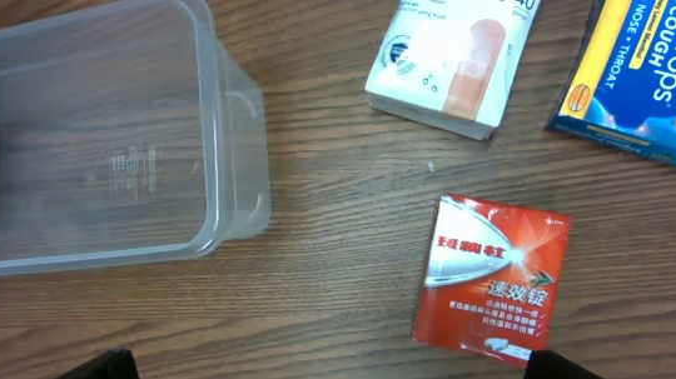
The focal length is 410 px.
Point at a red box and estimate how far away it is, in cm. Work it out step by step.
Location: (498, 243)
Endpoints: (476, 351), (505, 205)
Size in pixels = √((505 - 476)² + (351 - 205)²) = 149 px
True size ≈ 8.5 cm
Depth = focal length × true size / size in pixels = 410 × 8.5 / 149 = 23.4 cm
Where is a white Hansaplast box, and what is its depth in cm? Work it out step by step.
Location: (443, 73)
Endpoints: (389, 31), (514, 73)
Size in pixels = √((514 - 389)² + (73 - 31)²) = 132 px
True size ≈ 7.4 cm
Depth = focal length × true size / size in pixels = 410 × 7.4 / 132 = 23.0 cm
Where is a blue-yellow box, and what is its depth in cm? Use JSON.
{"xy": [644, 104], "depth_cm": 20.7}
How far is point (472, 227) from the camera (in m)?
0.228
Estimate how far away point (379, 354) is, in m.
0.268
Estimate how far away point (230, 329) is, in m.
0.294
